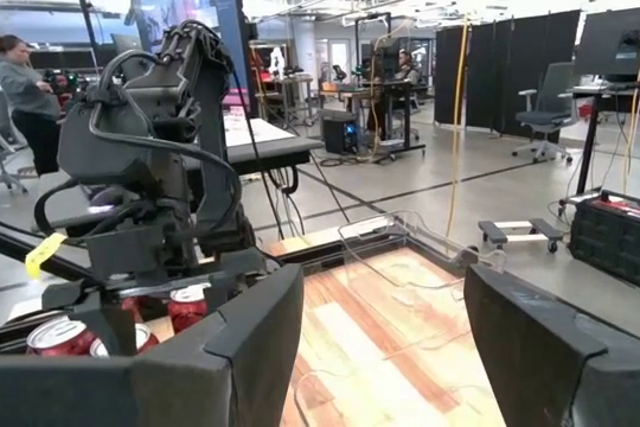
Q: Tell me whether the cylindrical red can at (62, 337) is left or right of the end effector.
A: Pretty sure it's left.
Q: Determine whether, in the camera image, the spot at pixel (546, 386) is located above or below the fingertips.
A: In the camera image, the spot at pixel (546, 386) is below the fingertips.
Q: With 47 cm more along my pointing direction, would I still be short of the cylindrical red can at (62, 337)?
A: nope
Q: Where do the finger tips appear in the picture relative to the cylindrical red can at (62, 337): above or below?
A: The finger tips appear above the cylindrical red can at (62, 337) in the picture.
